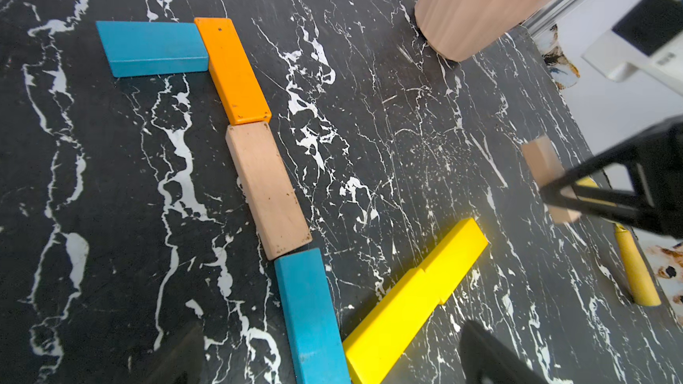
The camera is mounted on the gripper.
Input: How far is the tan block at 284,233 away from the longer teal block at 323,382, in meters? Reply in plain English.
Output: A straight line from the tan block at 284,233 to the longer teal block at 323,382 would be 0.085 meters long.
Input: Estimate depth: the long yellow block at 378,340. In meters, please. Reply in plain English.
Output: The depth of the long yellow block at 378,340 is 0.177 meters.
Input: What gripper opening do I need for the tan block at 284,233, in meters? Reply in plain English.
Output: The tan block at 284,233 is roughly 0.031 meters across.
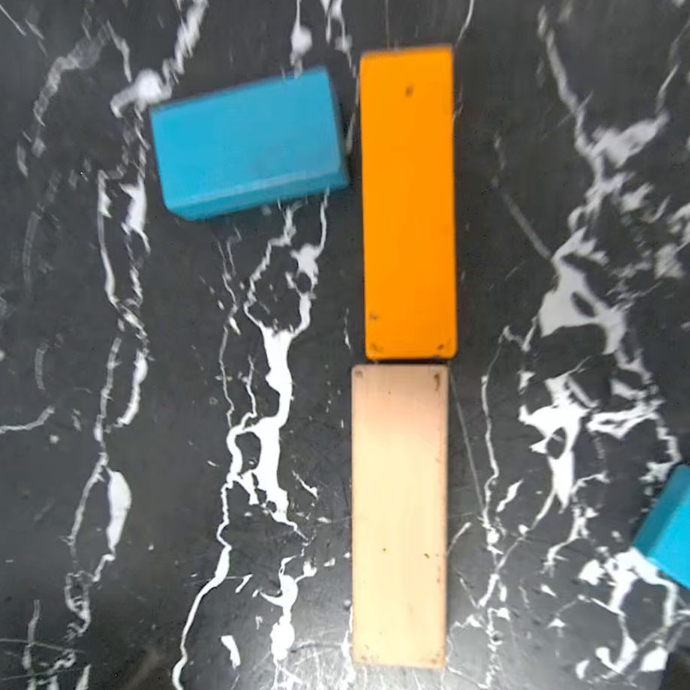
Input: How far is the wooden block at 401,393 away from the teal block at 246,146, in meters? Reply in plain English.
Output: A straight line from the wooden block at 401,393 to the teal block at 246,146 would be 0.095 meters long.
Input: Estimate depth: the wooden block at 401,393. In meters, please. Reply in plain English.
Output: The depth of the wooden block at 401,393 is 0.169 meters.
Input: What gripper opening do I need for the wooden block at 401,393, in meters? Reply in plain English.
Output: The wooden block at 401,393 is roughly 0.032 meters across.
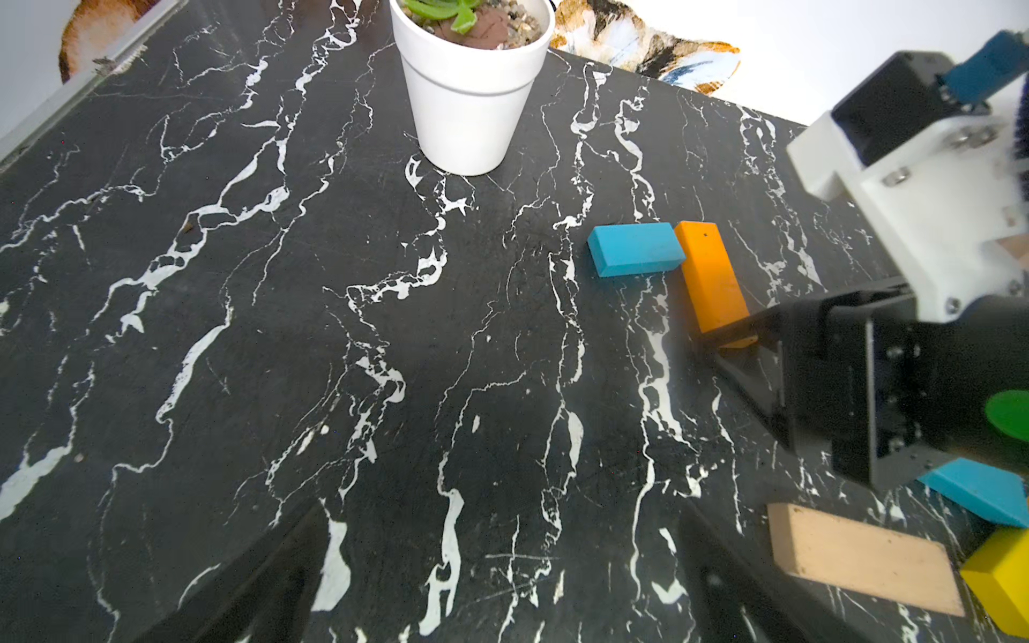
Input: How far is the orange block at 713,284 away from the teal block at 638,248, in meters? Reply in plain English.
Output: A straight line from the orange block at 713,284 to the teal block at 638,248 would be 0.054 meters long.
Input: Estimate depth: the teal block at 638,248. In meters, please. Reply in plain English.
Output: The depth of the teal block at 638,248 is 0.241 meters.
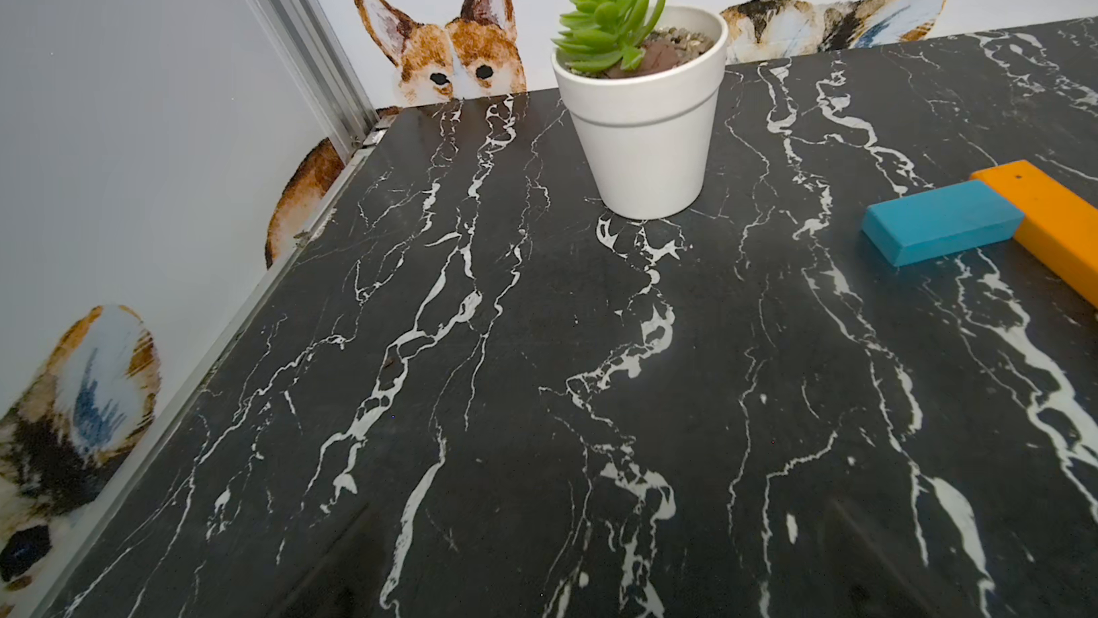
Input: Estimate depth: the longer teal block. In meters, please. Reply in plain English.
Output: The depth of the longer teal block is 0.216 meters.
